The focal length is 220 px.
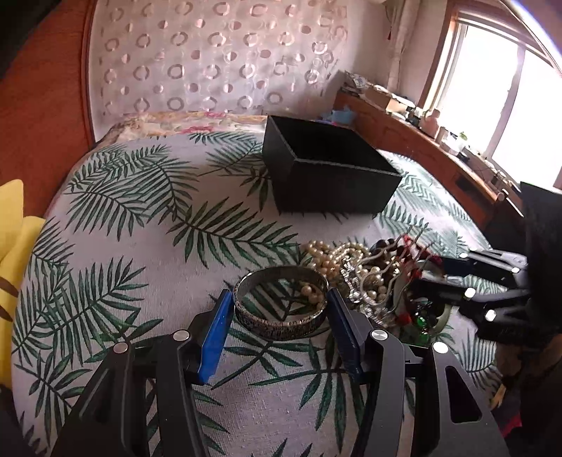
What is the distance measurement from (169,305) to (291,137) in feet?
0.790

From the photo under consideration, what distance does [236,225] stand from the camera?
7.18 inches

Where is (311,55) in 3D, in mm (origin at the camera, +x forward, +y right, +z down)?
(1456, 282, -1712)

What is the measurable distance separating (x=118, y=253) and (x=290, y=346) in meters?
0.147

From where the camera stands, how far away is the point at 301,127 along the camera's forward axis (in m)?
0.257

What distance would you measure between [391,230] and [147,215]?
0.833ft

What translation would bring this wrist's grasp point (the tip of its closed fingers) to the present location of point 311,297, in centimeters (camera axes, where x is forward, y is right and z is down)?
(1.6, 2.2, 0.6)

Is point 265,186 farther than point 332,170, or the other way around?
point 265,186

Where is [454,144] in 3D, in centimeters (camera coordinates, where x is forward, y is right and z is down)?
(106.3, 125.2, -68.1)

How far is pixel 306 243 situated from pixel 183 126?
115.0 cm

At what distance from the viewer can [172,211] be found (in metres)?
0.179

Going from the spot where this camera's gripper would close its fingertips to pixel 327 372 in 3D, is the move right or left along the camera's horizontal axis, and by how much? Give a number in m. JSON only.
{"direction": "right", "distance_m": 0.030}

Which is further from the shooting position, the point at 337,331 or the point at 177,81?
the point at 177,81

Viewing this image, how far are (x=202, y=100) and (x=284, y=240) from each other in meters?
2.008

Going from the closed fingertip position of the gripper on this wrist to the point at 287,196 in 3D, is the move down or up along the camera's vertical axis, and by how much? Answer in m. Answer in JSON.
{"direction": "up", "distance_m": 0.073}

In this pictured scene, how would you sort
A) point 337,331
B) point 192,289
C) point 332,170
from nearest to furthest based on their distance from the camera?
point 337,331, point 192,289, point 332,170

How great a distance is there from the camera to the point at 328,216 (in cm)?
21.6

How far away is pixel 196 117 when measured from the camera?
1087mm

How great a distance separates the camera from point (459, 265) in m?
0.148

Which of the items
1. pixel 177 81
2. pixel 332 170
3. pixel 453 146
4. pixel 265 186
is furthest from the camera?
pixel 177 81

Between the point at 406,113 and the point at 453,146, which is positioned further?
the point at 406,113

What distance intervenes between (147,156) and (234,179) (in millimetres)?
136

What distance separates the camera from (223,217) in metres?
0.186

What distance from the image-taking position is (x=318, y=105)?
1891 mm

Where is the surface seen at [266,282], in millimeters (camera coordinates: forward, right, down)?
(150, -10, 30)

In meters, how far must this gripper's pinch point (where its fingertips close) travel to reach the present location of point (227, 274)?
0.044

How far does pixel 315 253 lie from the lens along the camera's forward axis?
171 millimetres
